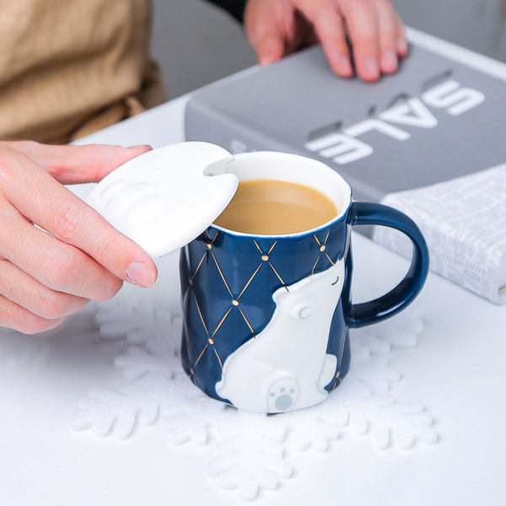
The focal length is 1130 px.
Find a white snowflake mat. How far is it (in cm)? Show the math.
Position in the image: (234, 429)
Opposite edges: (90, 391), (432, 419)
Apparent size = √((432 - 90)² + (419 - 391)²) = 343 px
Real size ≈ 18.3 cm
Distance from the camera = focal length · real size / apparent size = 1130 · 18.3 / 343 = 60.3 cm
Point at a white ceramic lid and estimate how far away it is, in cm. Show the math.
Position in the image: (166, 195)
Opposite edges: (104, 217), (234, 174)
Apparent size = √((234 - 104)² + (217 - 174)²) = 137 px
Real size ≈ 6.7 cm
Distance from the camera = focal length · real size / apparent size = 1130 · 6.7 / 137 = 55.3 cm
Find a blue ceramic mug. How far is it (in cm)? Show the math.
Position in the image: (283, 296)
Opposite edges: (215, 397), (349, 187)
Apparent size = √((349 - 215)² + (397 - 187)²) = 249 px
Real size ≈ 12.6 cm
Distance from the camera = focal length · real size / apparent size = 1130 · 12.6 / 249 = 57.2 cm
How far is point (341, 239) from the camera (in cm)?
55.9
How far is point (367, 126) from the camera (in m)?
0.791
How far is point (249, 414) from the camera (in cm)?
60.1
